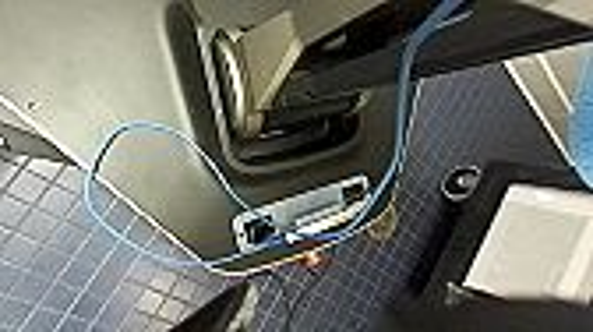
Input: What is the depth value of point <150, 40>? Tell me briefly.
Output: Seen from the camera, point <150, 40> lies at a depth of 0.359 m.
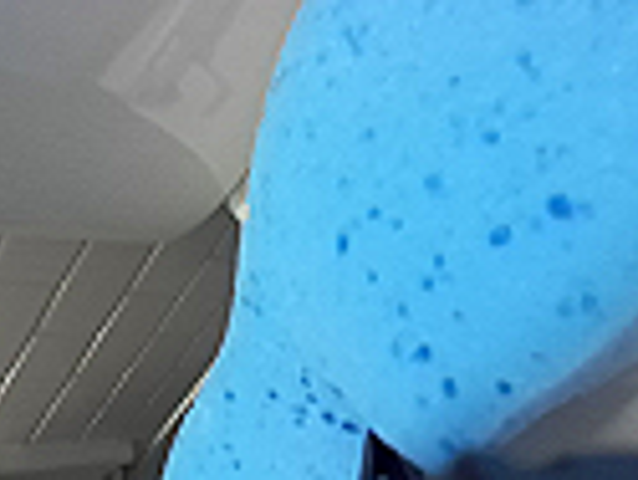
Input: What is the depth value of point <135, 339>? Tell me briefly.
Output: Seen from the camera, point <135, 339> lies at a depth of 0.659 m.
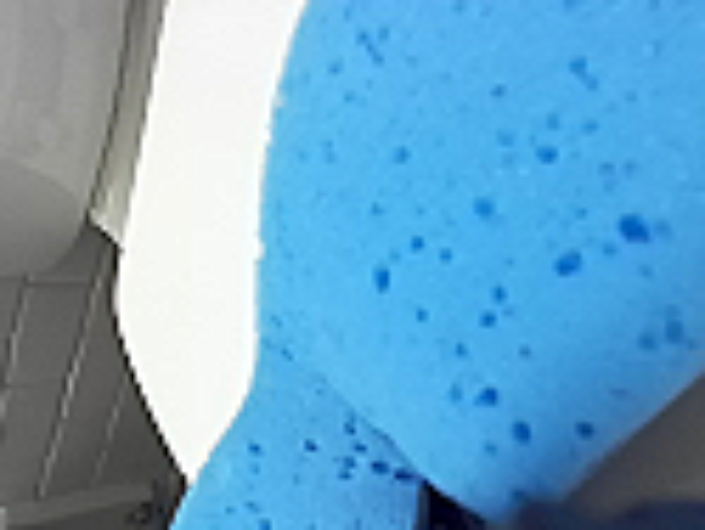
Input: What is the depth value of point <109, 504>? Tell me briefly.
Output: Seen from the camera, point <109, 504> lies at a depth of 0.877 m.
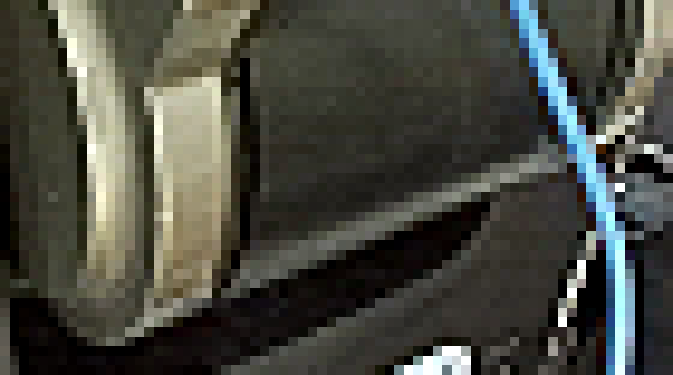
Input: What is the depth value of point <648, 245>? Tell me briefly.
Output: Seen from the camera, point <648, 245> lies at a depth of 0.957 m.
